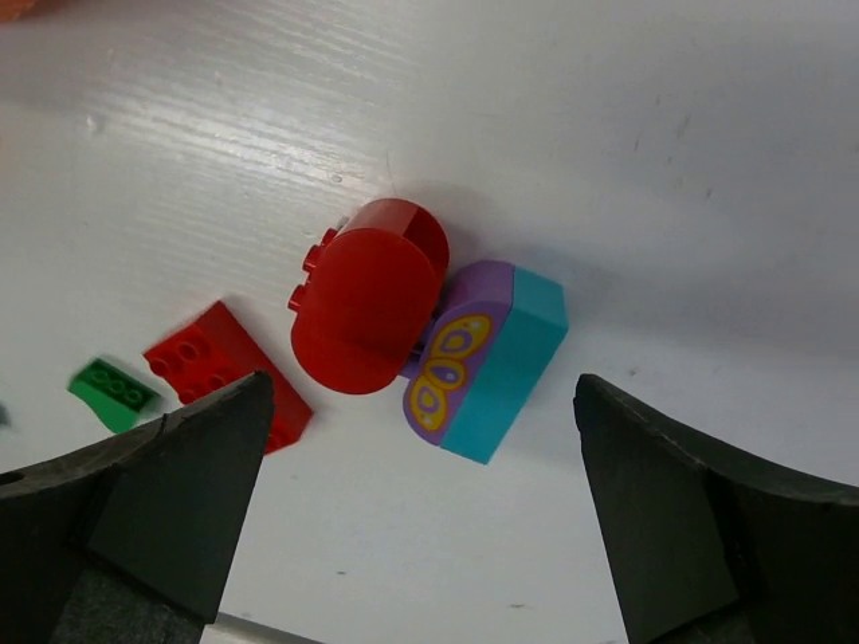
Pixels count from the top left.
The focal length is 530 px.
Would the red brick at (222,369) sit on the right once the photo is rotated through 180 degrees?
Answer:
yes
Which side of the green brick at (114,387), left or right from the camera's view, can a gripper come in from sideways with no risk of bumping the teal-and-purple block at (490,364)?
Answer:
left
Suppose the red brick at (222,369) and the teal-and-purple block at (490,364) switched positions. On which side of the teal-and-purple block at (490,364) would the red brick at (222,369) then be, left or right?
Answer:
right
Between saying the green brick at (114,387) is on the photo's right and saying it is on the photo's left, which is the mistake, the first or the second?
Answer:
the first
